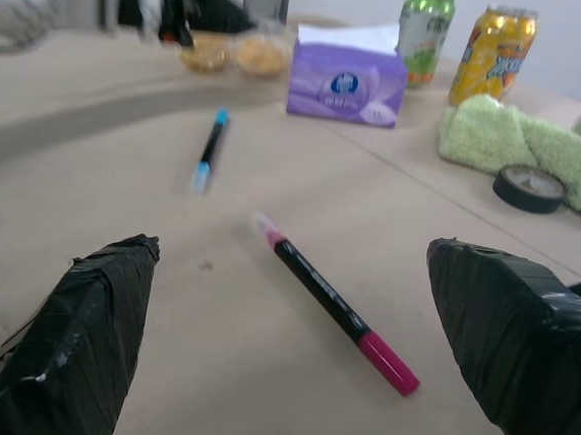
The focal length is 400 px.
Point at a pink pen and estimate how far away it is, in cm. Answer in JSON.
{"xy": [332, 300], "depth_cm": 22.2}
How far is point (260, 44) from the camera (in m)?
0.503
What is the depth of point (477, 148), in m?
0.350
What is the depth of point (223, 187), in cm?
31.3
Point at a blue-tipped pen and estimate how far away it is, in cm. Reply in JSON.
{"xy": [210, 147], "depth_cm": 34.2}
